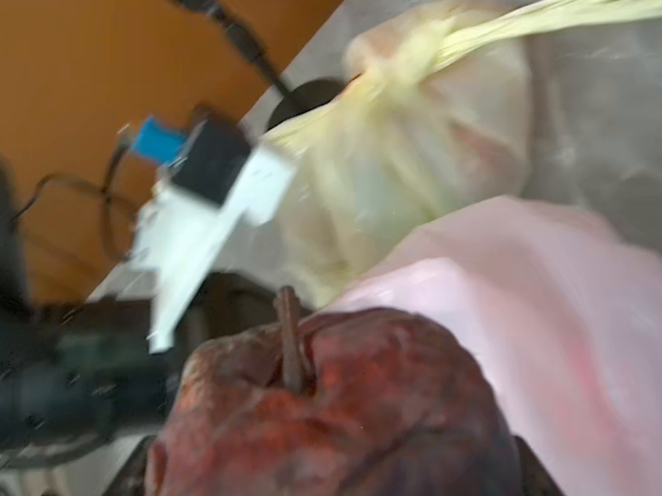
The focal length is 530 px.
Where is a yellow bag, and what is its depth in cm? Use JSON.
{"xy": [414, 147], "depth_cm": 39.8}
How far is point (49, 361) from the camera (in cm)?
21.0
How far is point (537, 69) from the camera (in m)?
0.504
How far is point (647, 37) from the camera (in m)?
0.465
